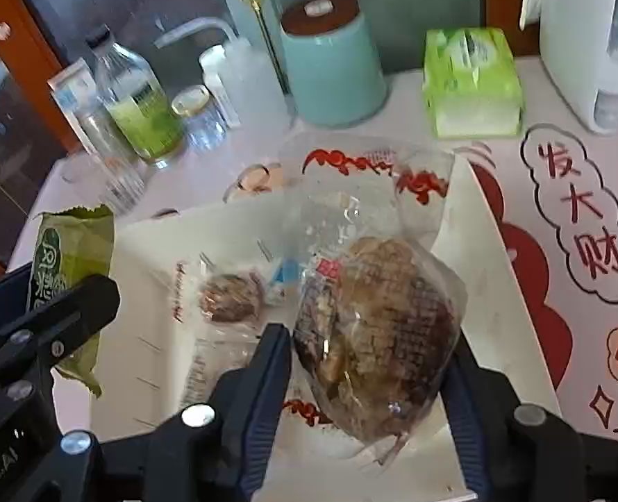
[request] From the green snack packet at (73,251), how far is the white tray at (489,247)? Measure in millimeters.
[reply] Looks like 258 mm.
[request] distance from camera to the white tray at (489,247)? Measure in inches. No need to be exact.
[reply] The white tray at (489,247) sits about 11 in away.
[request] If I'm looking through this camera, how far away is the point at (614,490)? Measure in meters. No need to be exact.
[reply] The point at (614,490) sits about 0.06 m away.
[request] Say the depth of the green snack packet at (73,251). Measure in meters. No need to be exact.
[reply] It's roughly 0.14 m from the lens.
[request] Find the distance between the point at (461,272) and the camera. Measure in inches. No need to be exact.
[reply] About 14 in.
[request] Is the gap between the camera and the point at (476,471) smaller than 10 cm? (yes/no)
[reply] Yes
